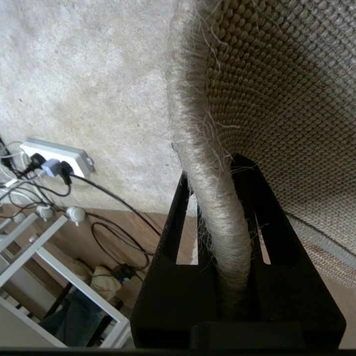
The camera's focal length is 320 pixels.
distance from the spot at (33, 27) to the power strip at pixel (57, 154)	0.275m
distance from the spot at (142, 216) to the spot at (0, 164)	0.528m
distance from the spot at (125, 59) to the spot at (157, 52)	0.060m
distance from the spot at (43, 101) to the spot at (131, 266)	0.630m
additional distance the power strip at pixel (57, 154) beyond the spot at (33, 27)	0.199m
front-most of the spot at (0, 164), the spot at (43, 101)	The spot at (43, 101)
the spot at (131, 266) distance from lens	1.082m
